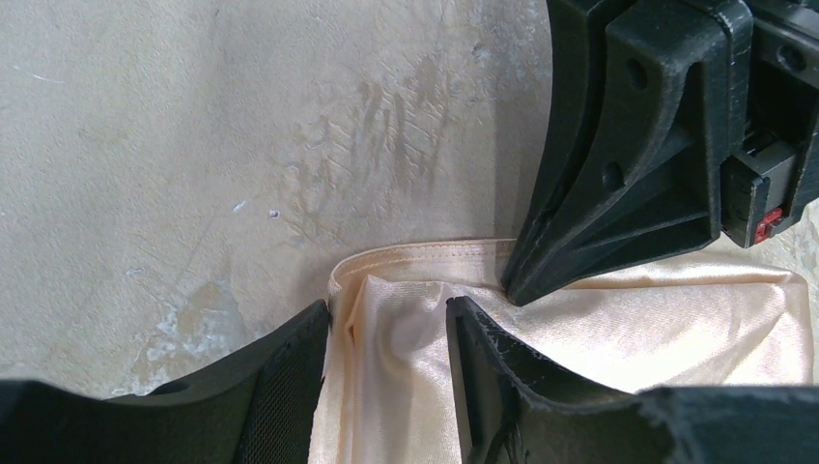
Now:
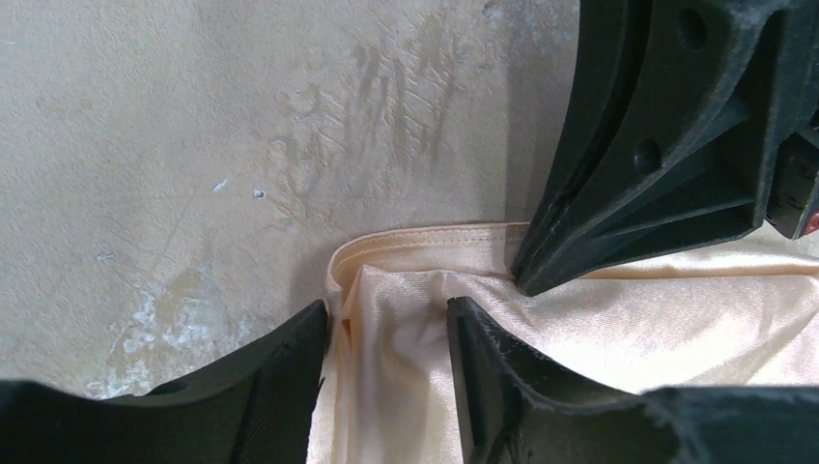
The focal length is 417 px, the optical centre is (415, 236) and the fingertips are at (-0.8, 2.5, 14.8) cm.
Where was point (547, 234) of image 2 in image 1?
[532, 247]
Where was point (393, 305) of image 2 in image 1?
[394, 313]
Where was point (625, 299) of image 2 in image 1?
[606, 305]
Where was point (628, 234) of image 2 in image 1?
[603, 246]
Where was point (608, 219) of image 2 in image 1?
[585, 232]
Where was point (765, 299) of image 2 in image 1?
[733, 304]
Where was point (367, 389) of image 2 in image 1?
[370, 391]
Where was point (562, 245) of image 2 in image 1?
[546, 256]
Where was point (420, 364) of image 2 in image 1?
[419, 367]
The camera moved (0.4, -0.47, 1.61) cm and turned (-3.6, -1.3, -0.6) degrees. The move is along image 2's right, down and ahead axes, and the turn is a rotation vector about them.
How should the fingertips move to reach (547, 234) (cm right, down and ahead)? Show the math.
Same point in image 1: (532, 247)
Lens distortion: small
Corrected for the turn = (532, 247) rotated by (3.6, 1.3, 0.6) degrees = (542, 222)
Parallax in y = 222 - 234 = -12 px
Pixels from centre = 222 - 236 = -14 px
Depth = (focal length * move down - pixels from centre * move ahead) / parallax = (417 * (-0.47) - (-14) * 1.61) / (-12) = (-195.99 - (-22.54)) / (-12) = -173.45 / (-12) = 14.5 cm
Right of the camera = (x - centre x) * depth / focal length = (547 - 415) * 14.5 / 417 = 4.6 cm
Down from the camera = (y - centre y) * depth / focal length = (234 - 236) * 14.5 / 417 = -0.1 cm
Offset = (right, down, depth) - fingertips = (4.6, -0.1, 14.5) - (-0.8, 2.5, 14.8) = (5.4, -2.6, -0.3) cm
Would closing now pinch that exact spot? no
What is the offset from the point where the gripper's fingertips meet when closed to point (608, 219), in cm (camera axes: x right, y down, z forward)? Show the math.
Same point in image 1: (585, 232)
Lens distortion: small
Corrected for the turn = (585, 232) rotated by (3.6, 1.3, 0.6) degrees = (597, 207)
Parallax in y = 207 - 219 = -12 px
Pixels from centre = 207 - 236 = -29 px
Depth = (focal length * move down - pixels from centre * move ahead) / parallax = (417 * (-0.47) - (-29) * 1.61) / (-12) = (-195.99 - (-46.69)) / (-12) = -149.3 / (-12) = 12.4 cm
Right of the camera = (x - centre x) * depth / focal length = (608 - 415) * 12.4 / 417 = 5.7 cm
Down from the camera = (y - centre y) * depth / focal length = (219 - 236) * 12.4 / 417 = -0.5 cm
Offset = (right, down, depth) - fingertips = (5.7, -0.5, 12.4) - (-0.8, 2.5, 14.8) = (6.5, -3.0, -2.4) cm
Would closing now pinch that exact spot? no
